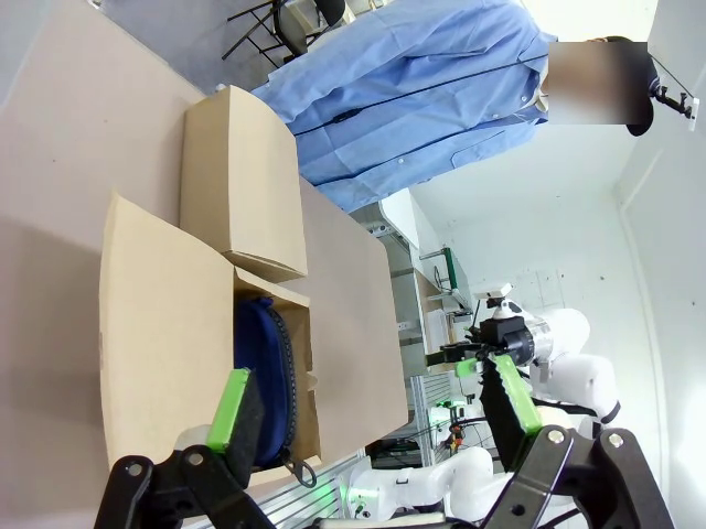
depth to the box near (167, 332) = 29.7 centimeters
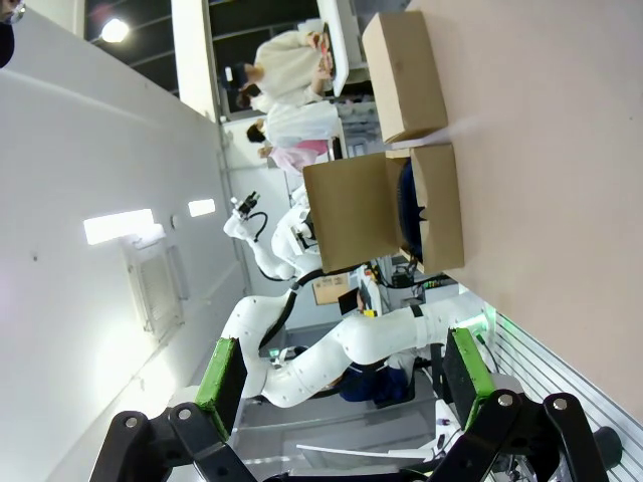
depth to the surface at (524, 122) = 38.8 centimeters
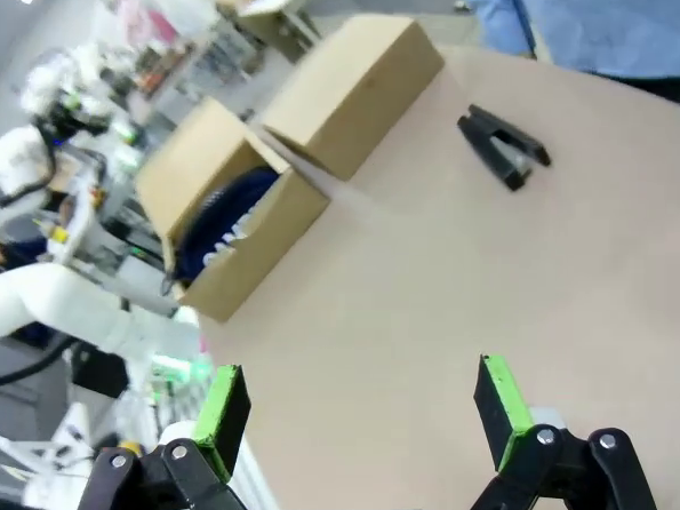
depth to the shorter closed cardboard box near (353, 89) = 51.8 centimeters
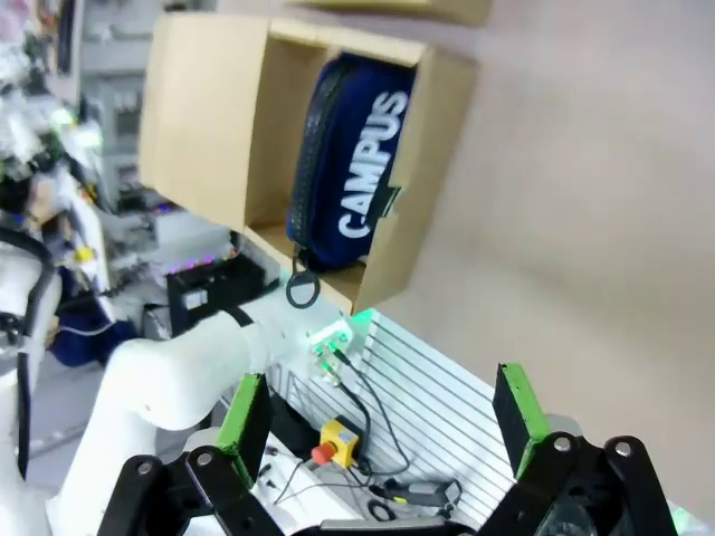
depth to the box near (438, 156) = 33.7 centimeters
